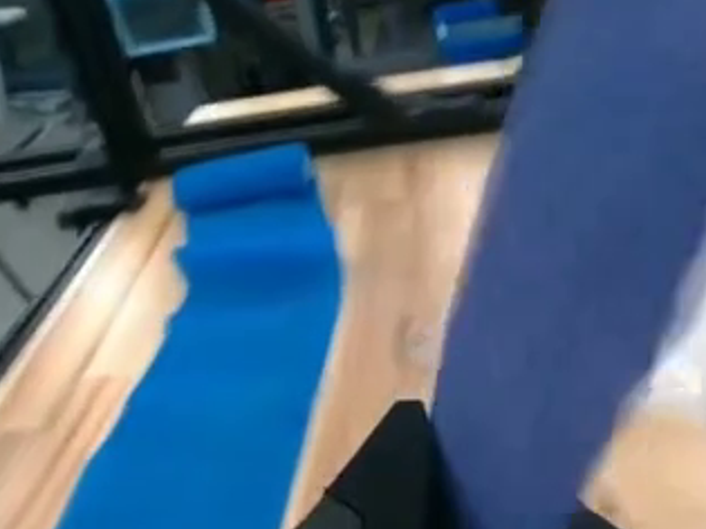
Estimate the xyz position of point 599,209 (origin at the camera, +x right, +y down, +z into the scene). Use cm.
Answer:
(2.2, -0.5, 6.6)

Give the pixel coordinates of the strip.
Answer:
[630, 198]

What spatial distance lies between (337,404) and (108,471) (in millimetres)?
109

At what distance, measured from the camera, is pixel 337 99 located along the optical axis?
65.5 cm

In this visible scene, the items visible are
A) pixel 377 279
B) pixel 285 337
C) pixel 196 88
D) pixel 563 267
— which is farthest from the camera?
pixel 196 88

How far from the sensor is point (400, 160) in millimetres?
570

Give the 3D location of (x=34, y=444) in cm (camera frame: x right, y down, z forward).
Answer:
(-15.8, 9.0, 35.6)

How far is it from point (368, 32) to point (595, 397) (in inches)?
122.08

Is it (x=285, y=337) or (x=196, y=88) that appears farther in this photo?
(x=196, y=88)

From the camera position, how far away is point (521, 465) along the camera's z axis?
71 mm

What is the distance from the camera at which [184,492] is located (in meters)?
0.307

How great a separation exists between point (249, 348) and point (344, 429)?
0.087 metres

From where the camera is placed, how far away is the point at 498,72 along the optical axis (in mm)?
638

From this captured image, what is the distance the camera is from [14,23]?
8.356ft

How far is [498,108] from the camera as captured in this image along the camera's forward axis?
22.91 inches

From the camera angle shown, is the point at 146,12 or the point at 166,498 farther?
the point at 146,12

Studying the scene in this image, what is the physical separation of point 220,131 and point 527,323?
0.607 meters

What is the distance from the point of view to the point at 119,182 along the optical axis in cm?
62.3
